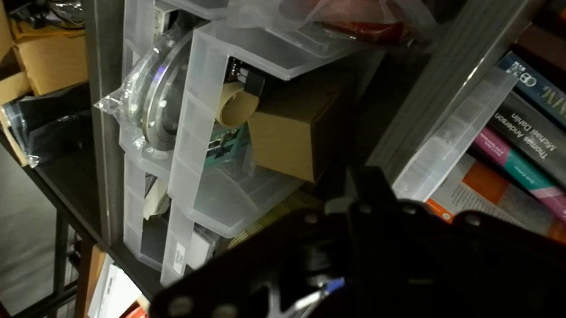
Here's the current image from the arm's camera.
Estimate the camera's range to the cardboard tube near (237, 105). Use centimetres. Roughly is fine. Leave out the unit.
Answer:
48
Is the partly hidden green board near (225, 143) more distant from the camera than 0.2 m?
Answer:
Yes
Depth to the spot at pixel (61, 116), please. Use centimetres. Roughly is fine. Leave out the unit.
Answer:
82
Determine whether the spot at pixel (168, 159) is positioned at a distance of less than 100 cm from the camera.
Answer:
Yes
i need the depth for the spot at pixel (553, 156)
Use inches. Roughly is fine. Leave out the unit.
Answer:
13
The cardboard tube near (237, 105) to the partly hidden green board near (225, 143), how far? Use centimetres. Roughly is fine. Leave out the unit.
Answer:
7
